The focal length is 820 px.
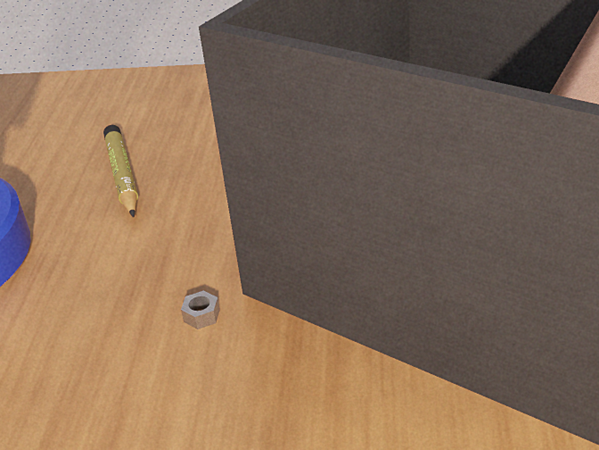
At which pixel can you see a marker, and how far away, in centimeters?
[120,168], 58.8 centimeters

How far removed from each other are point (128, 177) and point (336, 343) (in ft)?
0.71

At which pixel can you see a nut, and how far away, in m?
[200,304], 0.479 m

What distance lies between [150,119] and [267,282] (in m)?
0.26

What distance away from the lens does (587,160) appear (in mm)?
306

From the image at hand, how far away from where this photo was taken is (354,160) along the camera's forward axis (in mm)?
376

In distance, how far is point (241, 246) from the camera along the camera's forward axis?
0.46 meters

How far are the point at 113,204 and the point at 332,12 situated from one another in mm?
214

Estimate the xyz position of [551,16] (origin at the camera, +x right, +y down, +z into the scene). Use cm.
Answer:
(15.0, -12.4, 48.9)

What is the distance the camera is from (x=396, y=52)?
545mm

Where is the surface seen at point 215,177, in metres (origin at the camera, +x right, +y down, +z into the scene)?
(-0.061, -0.035, 0.593)

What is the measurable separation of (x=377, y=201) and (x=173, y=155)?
27.7 cm

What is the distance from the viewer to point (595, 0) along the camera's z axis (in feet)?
1.54

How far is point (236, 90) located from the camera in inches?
15.59

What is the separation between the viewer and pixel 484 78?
1.767 ft

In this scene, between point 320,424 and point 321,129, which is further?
point 320,424

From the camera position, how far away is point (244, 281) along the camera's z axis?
481 mm
